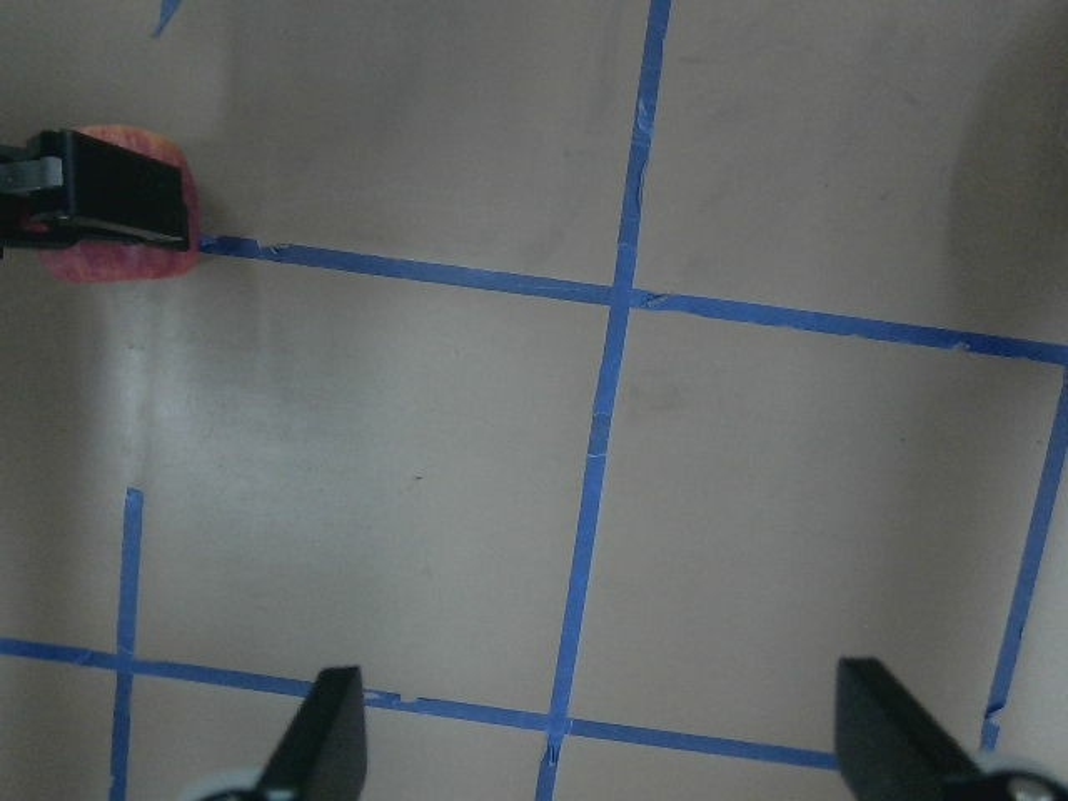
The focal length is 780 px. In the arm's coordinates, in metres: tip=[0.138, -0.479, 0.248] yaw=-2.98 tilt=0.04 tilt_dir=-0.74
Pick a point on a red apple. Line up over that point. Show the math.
Red apple: at (87, 262)
Spot straight below the gripper: (574, 472)
Gap right in the image ≈ -0.210 m
Gap up in the image ≈ 0.108 m
Image right, in the arm's axes = (cos(yaw), sin(yaw)) = (cos(-2.98), sin(-2.98)) = (-0.987, -0.161)
Image up, in the arm's axes = (-sin(yaw), cos(yaw)) = (0.161, -0.987)
Move = gap right * image right + gap up * image up = -0.210 * (-0.987, -0.161) + 0.108 * (0.161, -0.987) = (0.225, -0.073) m
Goal = tip + move = (0.138, -0.479) + (0.225, -0.073) = (0.363, -0.552) m
Length of the move = sqrt(0.225^2 + (-0.073)^2) = 0.237 m
Lined up before moving (within 0.02 m)? 0.237 >= 0.02, so no
